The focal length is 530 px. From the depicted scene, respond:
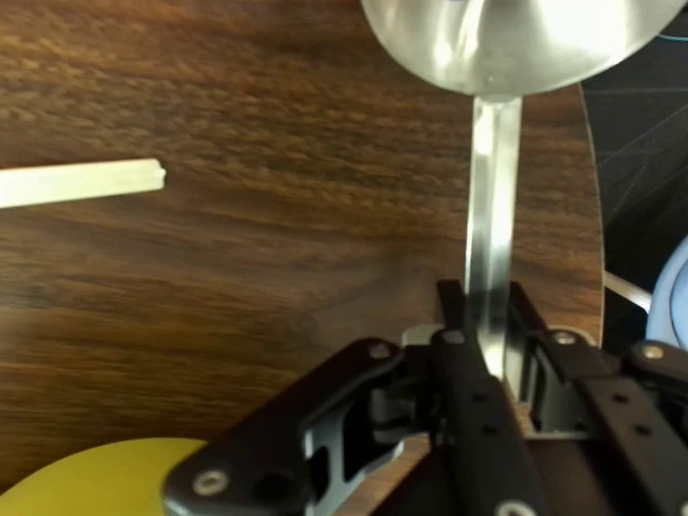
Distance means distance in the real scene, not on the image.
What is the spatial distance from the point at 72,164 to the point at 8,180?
0.052 ft

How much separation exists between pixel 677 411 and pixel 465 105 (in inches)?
4.33

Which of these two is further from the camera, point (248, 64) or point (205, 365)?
point (205, 365)

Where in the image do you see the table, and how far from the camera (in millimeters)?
[241,250], 176 millimeters

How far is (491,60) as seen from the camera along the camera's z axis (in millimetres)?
124

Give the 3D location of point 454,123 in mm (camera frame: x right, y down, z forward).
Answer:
(37, -45, 174)

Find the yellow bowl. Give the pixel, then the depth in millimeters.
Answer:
[110,482], 164 millimeters

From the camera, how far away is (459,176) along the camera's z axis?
0.182 metres

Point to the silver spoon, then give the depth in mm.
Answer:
[491,180], 142 mm

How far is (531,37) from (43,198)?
0.442 feet

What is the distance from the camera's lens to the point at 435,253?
0.192 metres

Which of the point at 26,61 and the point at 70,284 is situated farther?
the point at 70,284

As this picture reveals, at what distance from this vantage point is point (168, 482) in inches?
3.31

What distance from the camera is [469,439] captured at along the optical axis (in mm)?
84

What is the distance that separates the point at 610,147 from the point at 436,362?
55.30 inches

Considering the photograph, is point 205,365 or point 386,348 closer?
point 386,348

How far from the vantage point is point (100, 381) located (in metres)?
0.185

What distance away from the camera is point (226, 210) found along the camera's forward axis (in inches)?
6.67

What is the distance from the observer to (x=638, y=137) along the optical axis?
1.318m

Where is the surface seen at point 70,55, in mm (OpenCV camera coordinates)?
(-72, -53, 144)
